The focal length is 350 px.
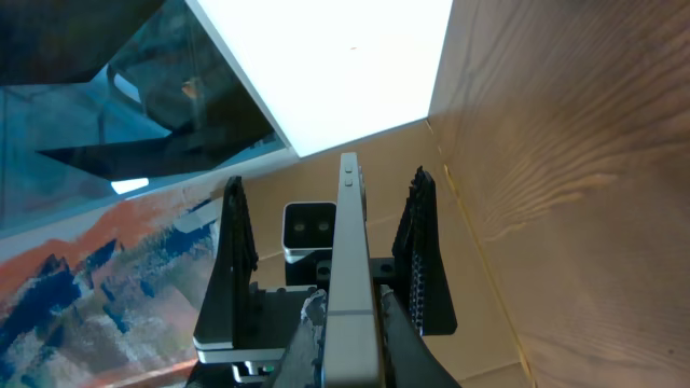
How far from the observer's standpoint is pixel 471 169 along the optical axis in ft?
2.310

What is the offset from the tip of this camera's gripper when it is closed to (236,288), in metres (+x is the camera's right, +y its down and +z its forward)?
(-0.051, 0.012, 0.077)

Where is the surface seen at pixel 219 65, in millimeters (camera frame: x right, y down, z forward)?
(-208, -217, 594)

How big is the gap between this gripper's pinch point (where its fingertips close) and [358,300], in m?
0.020

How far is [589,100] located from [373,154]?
23.78 inches

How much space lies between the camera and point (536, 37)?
1.220 feet

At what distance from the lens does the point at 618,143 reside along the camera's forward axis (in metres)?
0.306

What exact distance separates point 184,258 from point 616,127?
0.899 metres

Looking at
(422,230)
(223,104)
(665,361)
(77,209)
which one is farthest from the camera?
(77,209)

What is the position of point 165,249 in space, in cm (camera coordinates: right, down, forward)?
(-45.8, 14.8, 90.5)

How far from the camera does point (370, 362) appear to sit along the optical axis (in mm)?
64

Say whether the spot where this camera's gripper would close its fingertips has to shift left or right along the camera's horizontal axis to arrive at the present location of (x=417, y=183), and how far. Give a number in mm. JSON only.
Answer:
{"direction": "right", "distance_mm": 37}

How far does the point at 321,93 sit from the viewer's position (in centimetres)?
70.5

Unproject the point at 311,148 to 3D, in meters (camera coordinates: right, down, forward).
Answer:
(-0.081, -0.118, 0.930)

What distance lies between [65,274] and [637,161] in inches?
46.71

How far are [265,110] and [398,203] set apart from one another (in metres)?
0.382

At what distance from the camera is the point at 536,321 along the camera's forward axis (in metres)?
0.613

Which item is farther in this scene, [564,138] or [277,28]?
[277,28]

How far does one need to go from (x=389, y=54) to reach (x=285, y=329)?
1.860 ft

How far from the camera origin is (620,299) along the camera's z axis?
0.368 meters

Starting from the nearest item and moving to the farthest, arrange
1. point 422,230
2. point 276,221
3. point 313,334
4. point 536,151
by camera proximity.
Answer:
point 313,334, point 422,230, point 536,151, point 276,221

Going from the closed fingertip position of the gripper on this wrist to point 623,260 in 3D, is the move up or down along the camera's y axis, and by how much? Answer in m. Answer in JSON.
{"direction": "down", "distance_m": 0.033}

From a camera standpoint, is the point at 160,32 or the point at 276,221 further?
the point at 276,221

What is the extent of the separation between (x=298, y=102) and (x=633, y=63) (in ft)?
1.837

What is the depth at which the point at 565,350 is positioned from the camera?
533 millimetres

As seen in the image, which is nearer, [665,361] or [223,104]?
[665,361]

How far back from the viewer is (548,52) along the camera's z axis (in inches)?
14.17
